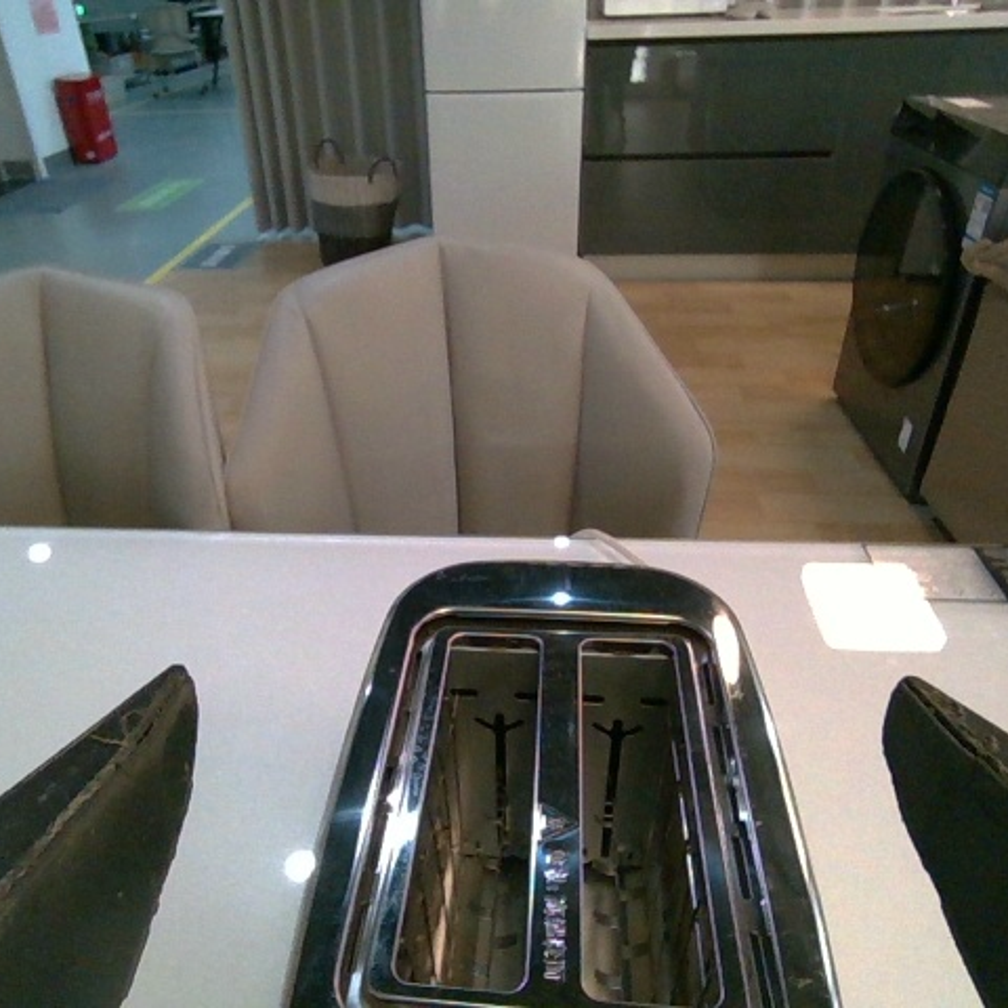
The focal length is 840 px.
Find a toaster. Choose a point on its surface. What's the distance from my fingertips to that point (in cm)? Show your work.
Where the fingertips would meet: at (536, 701), depth ≈ 10.0 cm
Toaster: at (565, 807), depth ≈ 27.5 cm
Forward = object depth − fingertip depth = 27.5 − 10.0 = 17.5 cm
Right of the fingertips ≈ 2.4 cm
Down from the fingertips ≈ 7.4 cm
Distance = √(forward² + right² + down²) = √(17.5² + 2.4² + 7.4²) = 19.2 cm
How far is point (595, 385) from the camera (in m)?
0.899
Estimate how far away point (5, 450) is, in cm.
88.7
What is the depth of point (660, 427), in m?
0.867
